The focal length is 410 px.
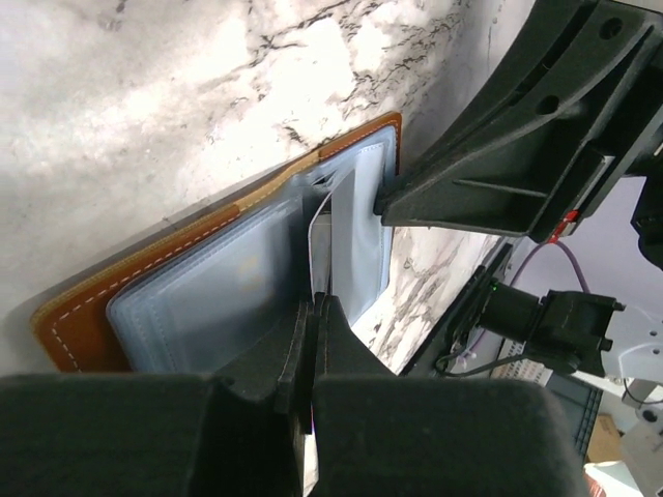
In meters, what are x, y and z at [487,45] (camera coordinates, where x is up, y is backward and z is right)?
(0.129, -0.249, 0.094)

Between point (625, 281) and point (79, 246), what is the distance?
0.84m

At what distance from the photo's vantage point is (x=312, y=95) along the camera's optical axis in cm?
13.7

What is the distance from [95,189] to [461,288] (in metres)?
0.39

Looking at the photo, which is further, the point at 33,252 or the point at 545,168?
the point at 545,168

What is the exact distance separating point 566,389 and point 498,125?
109.20 inches

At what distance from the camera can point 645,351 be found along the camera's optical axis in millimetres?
385

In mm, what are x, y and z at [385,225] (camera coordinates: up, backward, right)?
(13, -183, 23)

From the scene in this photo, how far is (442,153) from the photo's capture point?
0.18 m

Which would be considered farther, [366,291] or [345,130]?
[366,291]

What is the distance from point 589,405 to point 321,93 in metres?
2.88

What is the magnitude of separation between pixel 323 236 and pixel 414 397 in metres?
0.12

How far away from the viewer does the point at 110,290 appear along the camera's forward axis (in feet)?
0.32

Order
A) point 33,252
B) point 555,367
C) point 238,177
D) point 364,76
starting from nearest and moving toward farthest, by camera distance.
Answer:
point 33,252, point 238,177, point 364,76, point 555,367

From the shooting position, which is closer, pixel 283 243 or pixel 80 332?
pixel 80 332

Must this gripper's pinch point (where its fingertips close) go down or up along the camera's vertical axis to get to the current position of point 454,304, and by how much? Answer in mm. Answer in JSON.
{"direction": "down", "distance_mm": 38}

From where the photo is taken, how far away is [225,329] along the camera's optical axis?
124mm

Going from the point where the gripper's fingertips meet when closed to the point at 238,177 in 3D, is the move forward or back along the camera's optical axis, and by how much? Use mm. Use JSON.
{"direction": "back", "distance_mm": 26}

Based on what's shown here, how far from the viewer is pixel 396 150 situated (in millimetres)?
192

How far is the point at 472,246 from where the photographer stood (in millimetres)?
406

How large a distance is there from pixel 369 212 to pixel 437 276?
0.572ft

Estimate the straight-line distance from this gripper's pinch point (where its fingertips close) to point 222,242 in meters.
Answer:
0.05

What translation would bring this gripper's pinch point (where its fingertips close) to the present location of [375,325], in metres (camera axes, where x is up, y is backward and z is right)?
(-0.027, -0.112, 0.033)

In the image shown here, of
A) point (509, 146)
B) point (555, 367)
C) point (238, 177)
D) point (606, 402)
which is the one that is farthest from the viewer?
point (606, 402)

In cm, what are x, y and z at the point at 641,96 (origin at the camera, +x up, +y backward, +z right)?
(6.6, -16.9, 12.9)

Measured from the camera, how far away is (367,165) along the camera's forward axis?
0.556ft

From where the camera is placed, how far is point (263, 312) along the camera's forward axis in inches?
5.46
